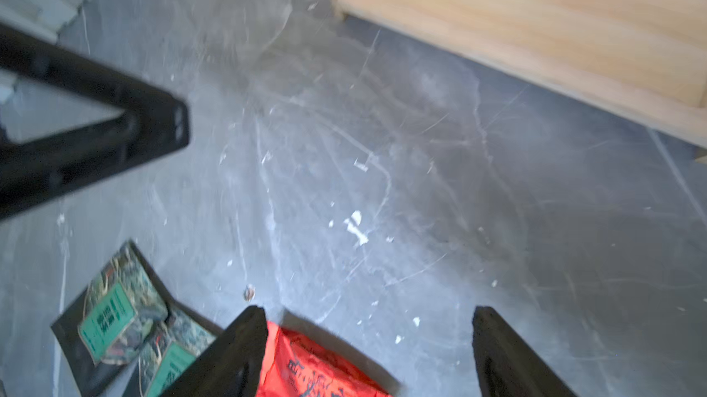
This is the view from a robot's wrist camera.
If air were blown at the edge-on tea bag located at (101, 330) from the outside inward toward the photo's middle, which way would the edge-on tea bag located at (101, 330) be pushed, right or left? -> Right
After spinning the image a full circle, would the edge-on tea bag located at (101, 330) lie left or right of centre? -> Left
